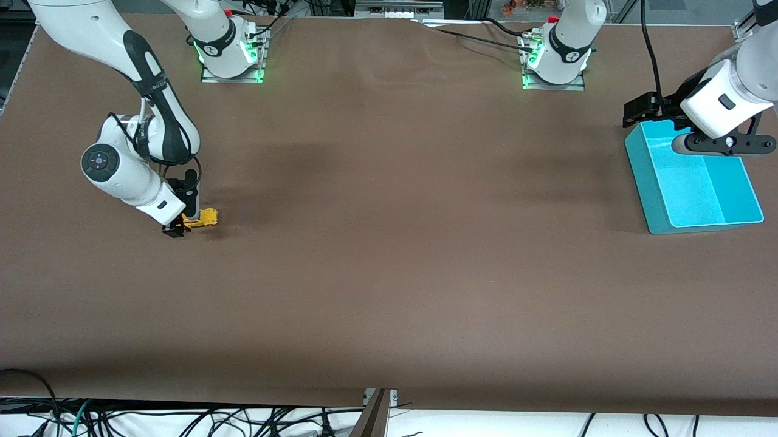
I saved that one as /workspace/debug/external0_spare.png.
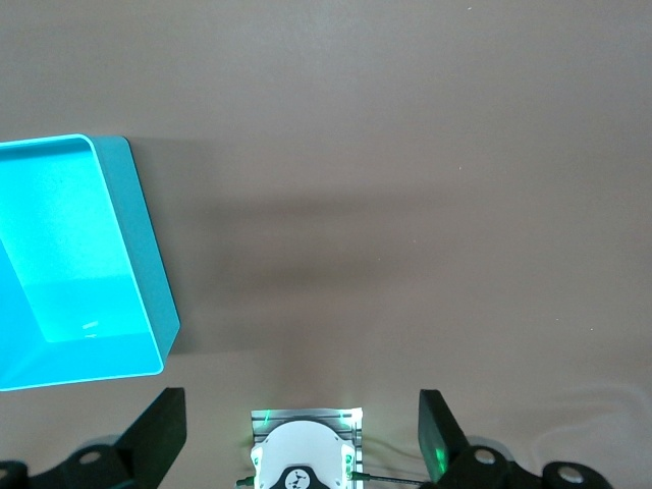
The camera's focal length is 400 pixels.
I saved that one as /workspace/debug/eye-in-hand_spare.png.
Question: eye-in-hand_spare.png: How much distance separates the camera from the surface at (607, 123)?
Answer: 53.1 centimeters.

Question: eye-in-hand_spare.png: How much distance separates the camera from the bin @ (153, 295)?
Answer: 53.4 centimeters.

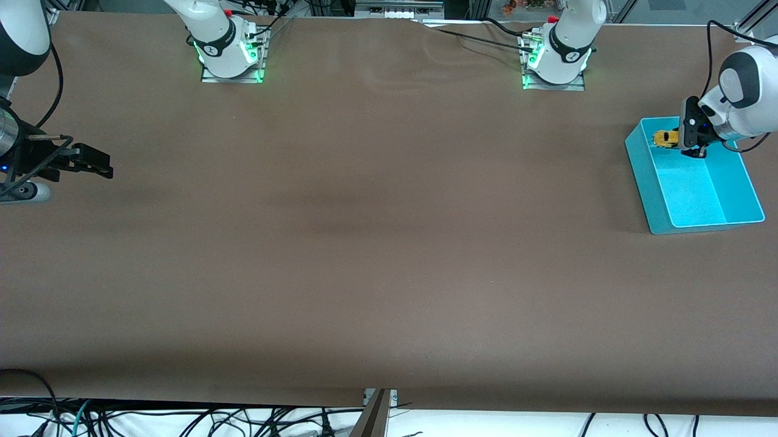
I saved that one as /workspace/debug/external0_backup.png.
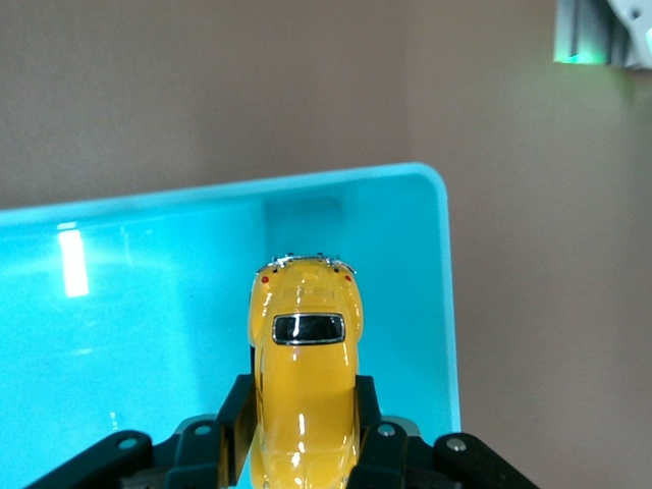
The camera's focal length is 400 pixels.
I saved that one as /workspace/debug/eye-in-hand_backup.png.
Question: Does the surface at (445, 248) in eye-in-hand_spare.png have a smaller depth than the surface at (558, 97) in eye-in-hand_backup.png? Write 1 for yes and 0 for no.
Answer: 0

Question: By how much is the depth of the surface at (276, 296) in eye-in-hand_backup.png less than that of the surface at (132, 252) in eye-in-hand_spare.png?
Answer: 34.0 centimeters.

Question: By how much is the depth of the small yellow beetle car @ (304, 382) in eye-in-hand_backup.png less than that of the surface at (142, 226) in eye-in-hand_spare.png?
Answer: 38.7 centimeters.

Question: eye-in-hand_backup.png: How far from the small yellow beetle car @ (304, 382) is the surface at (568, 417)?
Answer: 30.0 centimeters.

